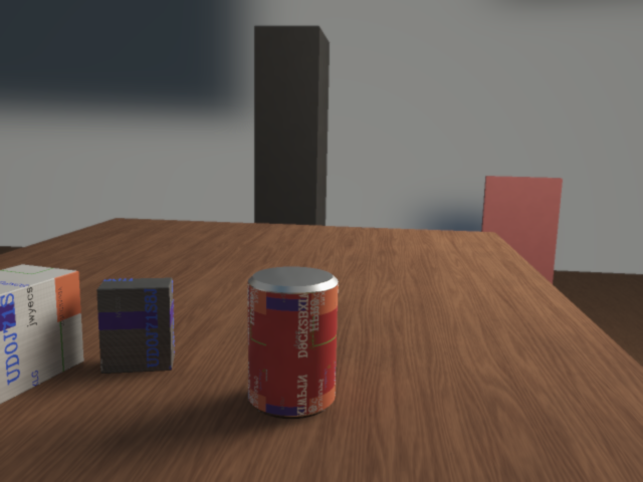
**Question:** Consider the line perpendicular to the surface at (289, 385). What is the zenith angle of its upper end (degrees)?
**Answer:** 90

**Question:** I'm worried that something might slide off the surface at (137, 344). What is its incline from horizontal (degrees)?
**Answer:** 90

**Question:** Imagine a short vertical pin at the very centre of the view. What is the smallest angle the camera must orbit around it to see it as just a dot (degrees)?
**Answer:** 79

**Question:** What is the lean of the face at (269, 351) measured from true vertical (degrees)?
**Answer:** 0

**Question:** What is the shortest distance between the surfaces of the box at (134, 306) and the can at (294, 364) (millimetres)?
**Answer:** 93

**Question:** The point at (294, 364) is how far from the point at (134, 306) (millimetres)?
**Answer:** 177

